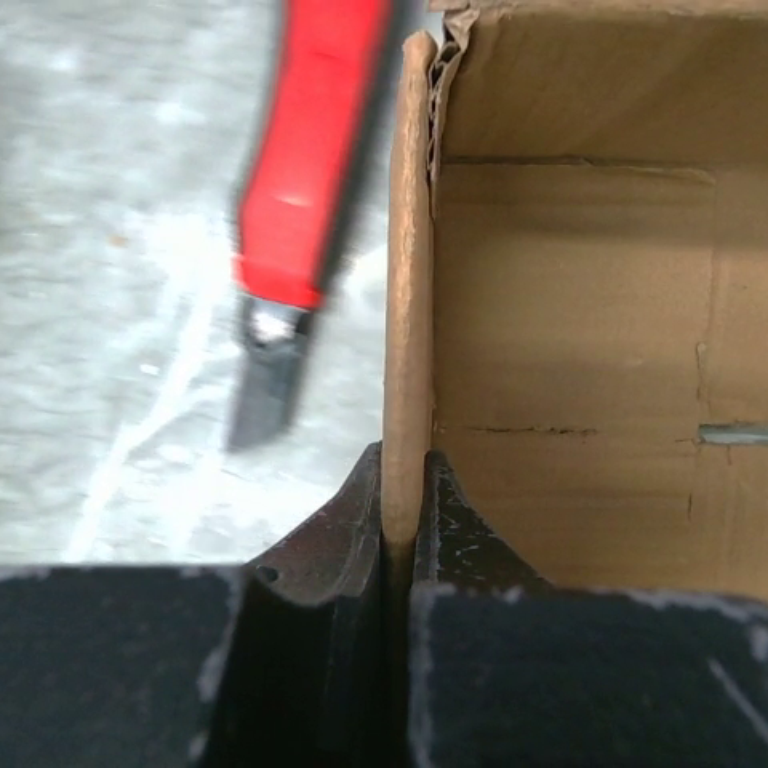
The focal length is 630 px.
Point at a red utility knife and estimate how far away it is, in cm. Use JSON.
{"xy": [340, 44], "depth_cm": 17.9}
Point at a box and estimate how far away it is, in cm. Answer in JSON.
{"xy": [671, 236], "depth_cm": 18.1}
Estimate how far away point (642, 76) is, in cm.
12.8
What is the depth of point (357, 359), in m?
0.205
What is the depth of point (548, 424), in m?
0.191
